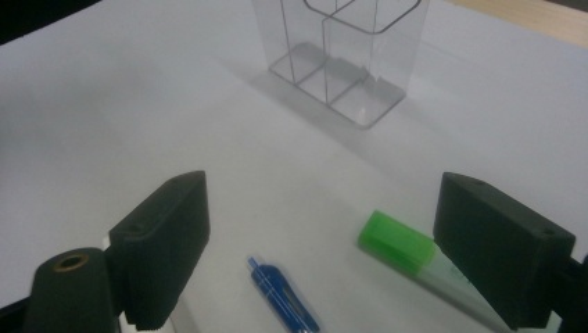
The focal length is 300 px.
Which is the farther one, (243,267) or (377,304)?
(243,267)

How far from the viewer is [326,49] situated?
21.4cm

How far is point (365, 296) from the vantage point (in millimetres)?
177

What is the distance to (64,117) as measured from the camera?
0.985 feet

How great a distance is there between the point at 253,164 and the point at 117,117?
0.508 ft

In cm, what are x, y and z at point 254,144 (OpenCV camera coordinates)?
(-3.3, -1.8, 25.2)

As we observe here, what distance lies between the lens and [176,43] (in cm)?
34.9

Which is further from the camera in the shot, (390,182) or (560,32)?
(560,32)

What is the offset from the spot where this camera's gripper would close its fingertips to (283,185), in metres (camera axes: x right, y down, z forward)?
(-0.016, 0.008, 0.114)

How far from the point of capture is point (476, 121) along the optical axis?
0.781 ft

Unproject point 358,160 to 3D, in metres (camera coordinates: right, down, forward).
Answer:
(0.050, -0.005, 0.231)

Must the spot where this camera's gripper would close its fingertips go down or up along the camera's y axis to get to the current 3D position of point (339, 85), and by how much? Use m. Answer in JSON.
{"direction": "up", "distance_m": 0.069}

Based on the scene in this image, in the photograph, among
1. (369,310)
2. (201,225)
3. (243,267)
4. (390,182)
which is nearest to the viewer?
(201,225)

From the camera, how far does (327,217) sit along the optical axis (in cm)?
20.8

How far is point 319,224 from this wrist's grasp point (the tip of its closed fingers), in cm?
10.0

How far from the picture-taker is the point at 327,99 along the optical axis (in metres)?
0.26

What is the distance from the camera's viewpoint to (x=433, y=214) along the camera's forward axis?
20.0 centimetres

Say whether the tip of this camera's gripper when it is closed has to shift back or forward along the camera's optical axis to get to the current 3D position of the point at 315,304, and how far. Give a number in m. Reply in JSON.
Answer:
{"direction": "forward", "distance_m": 0.065}

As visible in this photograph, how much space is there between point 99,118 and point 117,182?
0.290ft

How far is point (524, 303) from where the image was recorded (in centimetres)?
6.6

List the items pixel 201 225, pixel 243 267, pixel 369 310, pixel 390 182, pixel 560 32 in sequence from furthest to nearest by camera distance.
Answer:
pixel 560 32, pixel 390 182, pixel 243 267, pixel 369 310, pixel 201 225

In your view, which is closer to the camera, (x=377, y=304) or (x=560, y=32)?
(x=377, y=304)

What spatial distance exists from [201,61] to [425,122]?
0.769 ft

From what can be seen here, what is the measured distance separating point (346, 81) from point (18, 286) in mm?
270

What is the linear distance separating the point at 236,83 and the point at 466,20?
0.25 metres

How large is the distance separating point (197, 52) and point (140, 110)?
94 mm

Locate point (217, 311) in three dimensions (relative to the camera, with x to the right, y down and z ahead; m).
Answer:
(-0.046, 0.088, 0.182)
